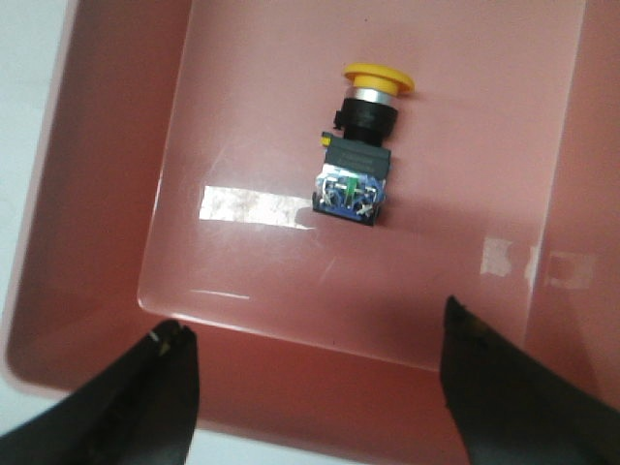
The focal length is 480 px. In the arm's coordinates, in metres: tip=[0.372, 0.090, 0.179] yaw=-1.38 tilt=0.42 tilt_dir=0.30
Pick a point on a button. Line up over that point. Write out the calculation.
Button: pixel (358, 145)
Spot straight below the gripper: (330, 294)
Gap right in the image ≈ 0.017 m
Gap up in the image ≈ 0.077 m
Image right, in the arm's axes = (cos(yaw), sin(yaw)) = (cos(-1.38), sin(-1.38)) = (0.190, -0.982)
Image up, in the arm's axes = (-sin(yaw), cos(yaw)) = (0.982, 0.190)
Move = gap right × image right + gap up × image up = 0.017 × (0.190, -0.982) + 0.077 × (0.982, 0.190) = (0.079, -0.002) m
Goal = tip + move = (0.372, 0.090) + (0.079, -0.002) = (0.451, 0.088) m
Distance to move = √(0.079² + (-0.002)²) = 0.079 m
Already lined up (within 0.02 m)? 0.079 ≥ 0.02, so no
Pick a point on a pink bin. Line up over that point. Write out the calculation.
Pink bin: pixel (107, 194)
Spot straight below the gripper: (330, 294)
Gap right in the image ≈ -0.105 m
Gap up in the image ≈ 0.054 m
Image right, in the arm's axes = (cos(yaw), sin(yaw)) = (cos(-1.38), sin(-1.38)) = (0.190, -0.982)
Image up, in the arm's axes = (-sin(yaw), cos(yaw)) = (0.982, 0.190)
Move = gap right × image right + gap up × image up = -0.105 × (0.190, -0.982) + 0.054 × (0.982, 0.190) = (0.033, 0.113) m
Goal = tip + move = (0.372, 0.090) + (0.033, 0.113) = (0.405, 0.203) m
Distance to move = √(0.033² + 0.113²) = 0.118 m
Already lined up (within 0.02 m)? 0.118 ≥ 0.02, so no
